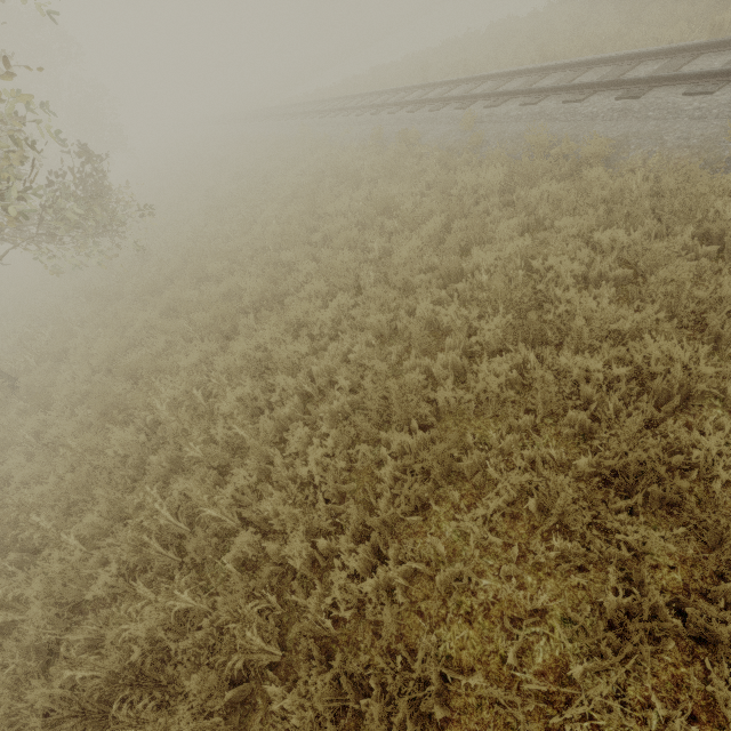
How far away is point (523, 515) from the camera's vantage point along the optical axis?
3412 millimetres

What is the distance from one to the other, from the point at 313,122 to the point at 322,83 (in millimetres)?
24306

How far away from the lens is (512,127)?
354 inches

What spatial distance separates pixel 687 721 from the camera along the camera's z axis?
232 centimetres

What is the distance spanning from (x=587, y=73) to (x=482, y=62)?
27.5 feet

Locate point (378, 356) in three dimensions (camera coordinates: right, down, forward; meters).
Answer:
(0.20, -0.13, 5.47)

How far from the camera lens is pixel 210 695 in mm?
3186

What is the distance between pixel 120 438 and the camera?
18.8 ft

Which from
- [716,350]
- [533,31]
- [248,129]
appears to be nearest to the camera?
[716,350]

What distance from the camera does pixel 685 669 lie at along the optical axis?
2.54 meters

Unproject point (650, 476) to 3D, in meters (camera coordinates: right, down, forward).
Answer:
(2.47, 0.97, 3.17)

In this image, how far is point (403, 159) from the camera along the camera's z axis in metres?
10.6

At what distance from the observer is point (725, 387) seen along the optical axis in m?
3.57

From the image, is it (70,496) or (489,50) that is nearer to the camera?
(70,496)

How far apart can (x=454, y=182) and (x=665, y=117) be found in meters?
3.86

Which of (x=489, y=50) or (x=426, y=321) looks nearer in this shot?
(x=426, y=321)

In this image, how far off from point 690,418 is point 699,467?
0.59 meters

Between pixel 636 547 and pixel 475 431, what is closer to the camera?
pixel 636 547

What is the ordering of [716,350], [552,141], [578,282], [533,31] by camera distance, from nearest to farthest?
[716,350] < [578,282] < [552,141] < [533,31]

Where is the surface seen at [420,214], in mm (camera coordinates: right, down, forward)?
(1196, -3267, 7891)
